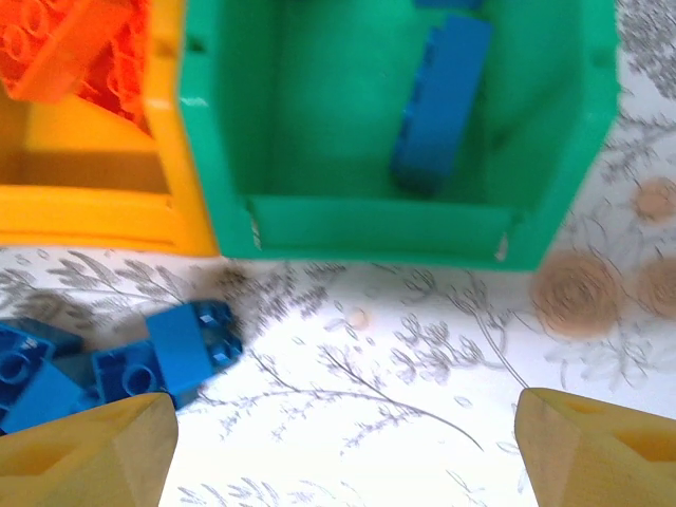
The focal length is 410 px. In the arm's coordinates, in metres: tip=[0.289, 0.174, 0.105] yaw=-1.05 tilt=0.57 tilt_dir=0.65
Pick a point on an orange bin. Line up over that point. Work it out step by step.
Orange bin: at (82, 203)
Where the gripper would land: (360, 359)
Error right in the picture: about -0.098 m
Error up in the picture: about 0.062 m
Picture right, in the arm's axes = (cos(yaw), sin(yaw)) = (cos(-1.05), sin(-1.05)) = (0.498, -0.867)
Picture up, in the arm's axes = (-sin(yaw), cos(yaw)) = (0.867, 0.498)
Move = error right * picture right + error up * picture up = -0.098 * (0.498, -0.867) + 0.062 * (0.867, 0.498) = (0.005, 0.116) m
Target = tip + move = (0.289, 0.174) + (0.005, 0.116) = (0.294, 0.290) m
Distance to move = sqrt(0.005^2 + 0.116^2) = 0.116 m
Lined up before moving (within 0.02 m)? 0.116 >= 0.02, so no
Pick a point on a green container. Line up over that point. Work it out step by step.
Green container: at (297, 85)
Where the gripper would land: (360, 359)
Error right in the picture: about -0.026 m
Error up in the picture: about 0.126 m
Picture right, in the arm's axes = (cos(yaw), sin(yaw)) = (cos(-1.05), sin(-1.05)) = (0.498, -0.867)
Picture up, in the arm's axes = (-sin(yaw), cos(yaw)) = (0.867, 0.498)
Move = error right * picture right + error up * picture up = -0.026 * (0.498, -0.867) + 0.126 * (0.867, 0.498) = (0.096, 0.085) m
Target = tip + move = (0.289, 0.174) + (0.096, 0.085) = (0.385, 0.259) m
Distance to move = sqrt(0.096^2 + 0.085^2) = 0.128 m
Lined up before moving (within 0.02 m)? 0.128 >= 0.02, so no
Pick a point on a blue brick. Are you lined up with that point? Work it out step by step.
Blue brick: at (437, 111)
Where the gripper would land: (360, 359)
Error right in the picture: about 0.033 m
Error up in the picture: about 0.096 m
Picture right, in the arm's axes = (cos(yaw), sin(yaw)) = (cos(-1.05), sin(-1.05)) = (0.498, -0.867)
Picture up, in the arm's axes = (-sin(yaw), cos(yaw)) = (0.867, 0.498)
Move = error right * picture right + error up * picture up = 0.033 * (0.498, -0.867) + 0.096 * (0.867, 0.498) = (0.100, 0.019) m
Target = tip + move = (0.289, 0.174) + (0.100, 0.019) = (0.389, 0.193) m
Distance to move = sqrt(0.100^2 + 0.019^2) = 0.102 m
Lined up (within 0.02 m)? 0.102 >= 0.02, so no
